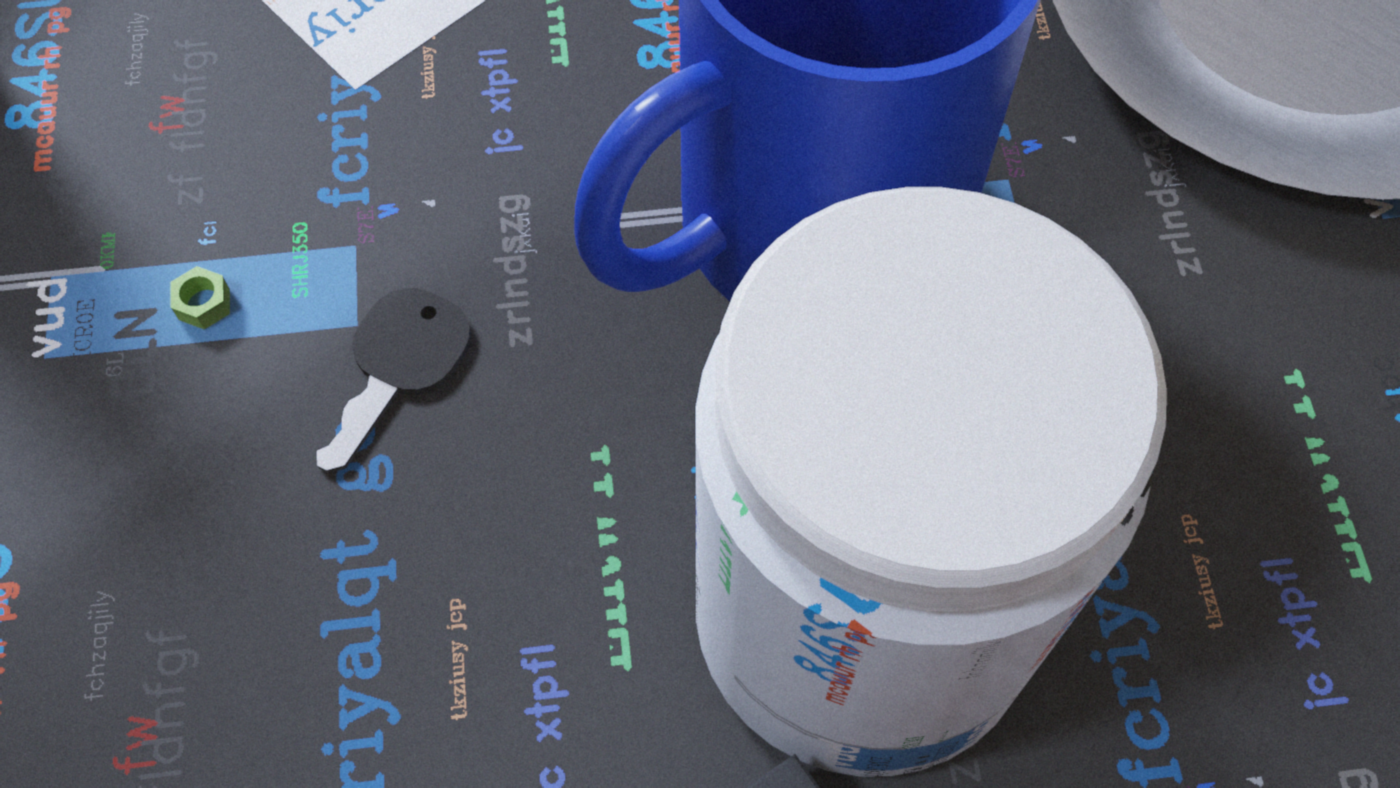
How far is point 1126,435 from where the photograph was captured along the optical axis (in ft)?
0.724

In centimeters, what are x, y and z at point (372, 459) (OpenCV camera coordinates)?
(-7.8, 1.6, 35.1)

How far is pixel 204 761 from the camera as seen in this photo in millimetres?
318

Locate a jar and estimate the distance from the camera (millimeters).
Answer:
(913, 471), 218 millimeters

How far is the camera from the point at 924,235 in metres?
0.237

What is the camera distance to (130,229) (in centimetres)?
38.0

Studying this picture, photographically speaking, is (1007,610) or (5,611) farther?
(5,611)

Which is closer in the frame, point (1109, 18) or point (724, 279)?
point (724, 279)

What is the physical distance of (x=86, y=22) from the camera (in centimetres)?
41.0

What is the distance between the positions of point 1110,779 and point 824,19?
194mm

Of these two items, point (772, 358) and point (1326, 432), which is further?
point (1326, 432)

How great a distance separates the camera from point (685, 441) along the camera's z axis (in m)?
0.353

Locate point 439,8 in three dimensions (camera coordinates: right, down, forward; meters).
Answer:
(-0.073, -0.109, 0.413)

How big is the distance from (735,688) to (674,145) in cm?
15.6

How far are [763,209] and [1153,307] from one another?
4.40 inches

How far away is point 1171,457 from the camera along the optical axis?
352 millimetres

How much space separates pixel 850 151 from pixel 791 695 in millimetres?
109

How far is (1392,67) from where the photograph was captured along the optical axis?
40.0 centimetres

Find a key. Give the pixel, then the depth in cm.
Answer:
(398, 362), 35.9 cm
